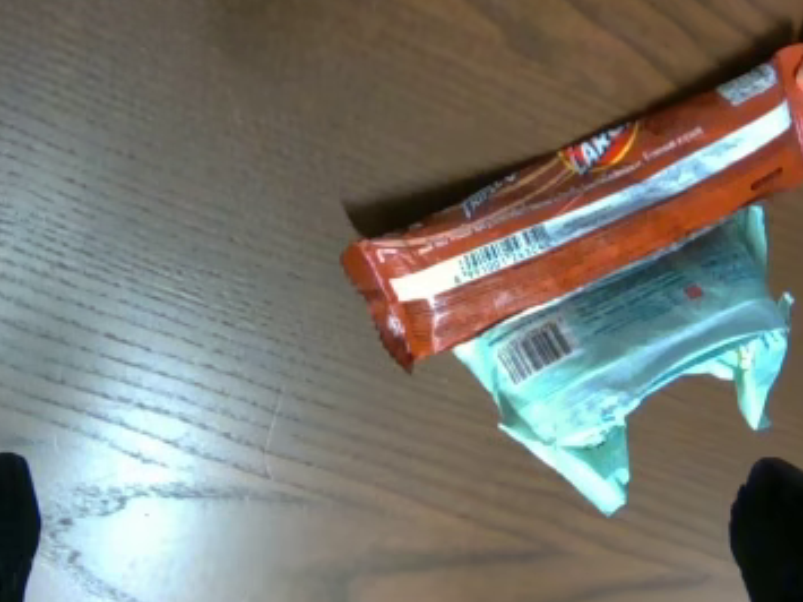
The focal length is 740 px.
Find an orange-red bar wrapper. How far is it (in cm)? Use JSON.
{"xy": [634, 188], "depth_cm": 24.5}
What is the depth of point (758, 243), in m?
0.276
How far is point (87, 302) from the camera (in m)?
0.239
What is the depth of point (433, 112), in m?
0.244
